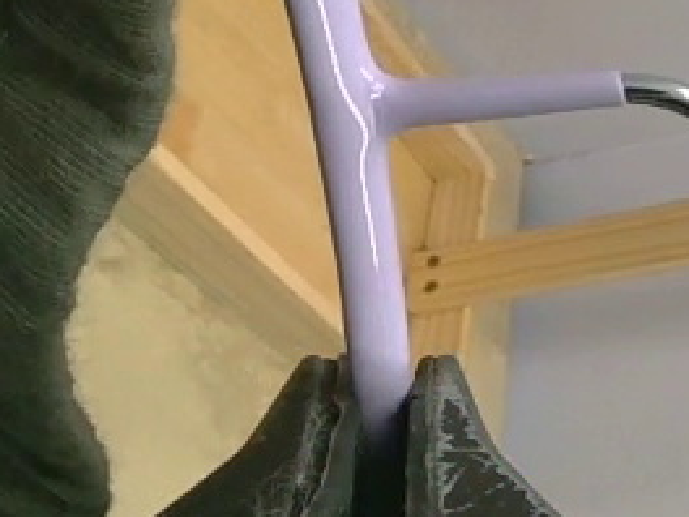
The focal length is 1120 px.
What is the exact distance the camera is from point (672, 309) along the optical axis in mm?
982

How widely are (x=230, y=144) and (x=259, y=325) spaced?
11.1 centimetres

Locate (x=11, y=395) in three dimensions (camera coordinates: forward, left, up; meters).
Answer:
(0.134, 0.038, -0.016)

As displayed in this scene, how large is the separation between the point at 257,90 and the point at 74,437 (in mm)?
602

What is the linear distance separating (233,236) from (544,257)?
0.270m

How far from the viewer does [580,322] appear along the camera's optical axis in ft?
3.359

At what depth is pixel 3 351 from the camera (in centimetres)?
13.1

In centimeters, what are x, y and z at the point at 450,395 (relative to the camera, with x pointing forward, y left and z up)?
(12.3, -1.2, -1.5)

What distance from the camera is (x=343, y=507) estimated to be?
0.307 ft

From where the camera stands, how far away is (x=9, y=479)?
0.142 m

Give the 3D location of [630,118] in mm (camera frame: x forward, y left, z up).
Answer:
(1061, -278, 135)

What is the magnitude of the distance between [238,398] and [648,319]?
0.460 metres

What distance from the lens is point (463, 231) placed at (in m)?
0.872

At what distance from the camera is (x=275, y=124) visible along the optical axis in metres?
0.733

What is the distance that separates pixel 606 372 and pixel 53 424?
901 millimetres

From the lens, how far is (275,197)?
72.2cm

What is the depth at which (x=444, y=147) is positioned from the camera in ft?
2.869
